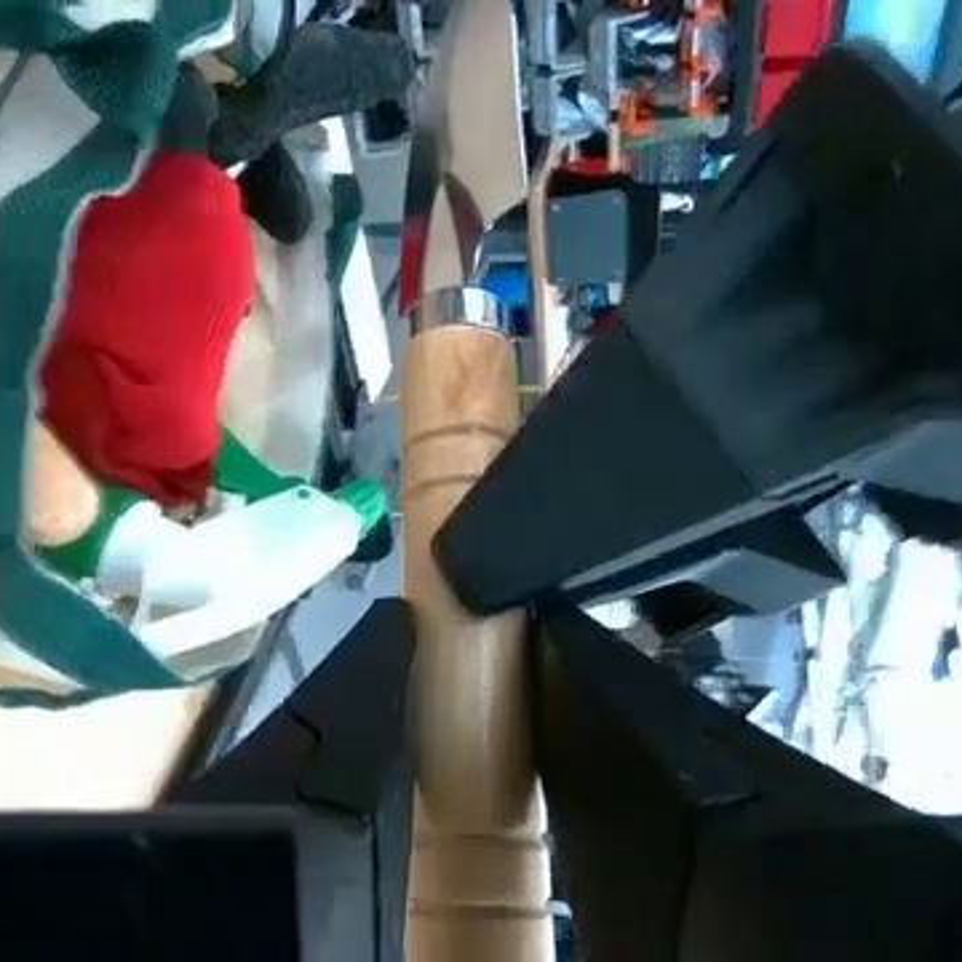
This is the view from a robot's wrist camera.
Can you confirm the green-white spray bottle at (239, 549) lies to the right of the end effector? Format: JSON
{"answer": false}
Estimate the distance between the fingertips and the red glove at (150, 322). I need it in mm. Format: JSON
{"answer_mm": 142}
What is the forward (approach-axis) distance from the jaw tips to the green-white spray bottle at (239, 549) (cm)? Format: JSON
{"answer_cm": 11.5}
